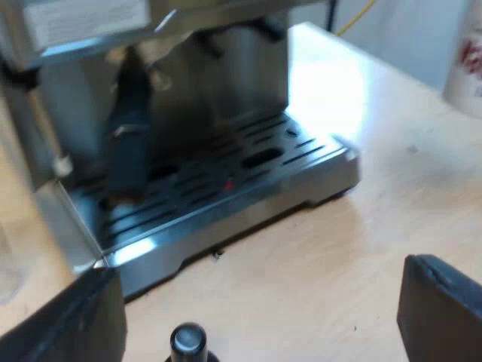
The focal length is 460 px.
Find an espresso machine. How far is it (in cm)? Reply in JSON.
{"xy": [226, 68], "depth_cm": 48.4}
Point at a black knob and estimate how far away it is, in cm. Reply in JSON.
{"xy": [188, 341], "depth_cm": 30.8}
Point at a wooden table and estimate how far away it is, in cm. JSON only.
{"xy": [361, 249], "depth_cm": 46.8}
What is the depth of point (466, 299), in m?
0.091
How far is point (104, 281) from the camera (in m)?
0.105
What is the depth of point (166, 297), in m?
0.412
